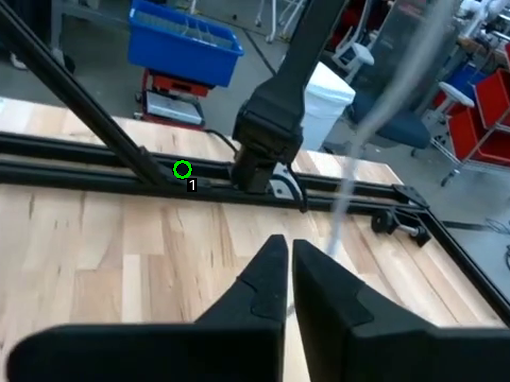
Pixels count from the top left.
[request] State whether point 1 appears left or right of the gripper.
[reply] left
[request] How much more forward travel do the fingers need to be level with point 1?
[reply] 37.5 centimetres
